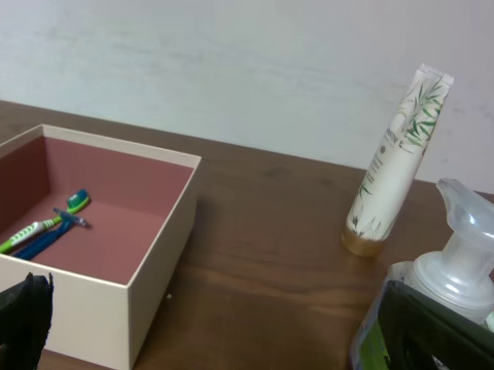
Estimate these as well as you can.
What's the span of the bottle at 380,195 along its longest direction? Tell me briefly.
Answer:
The object referred to as the bottle at 380,195 is roughly 20.3 cm long.
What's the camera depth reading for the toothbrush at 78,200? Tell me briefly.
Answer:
The toothbrush at 78,200 is at a depth of 38.8 cm.
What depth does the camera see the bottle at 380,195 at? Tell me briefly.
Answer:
The camera sees the bottle at 380,195 at a depth of 33.9 cm.
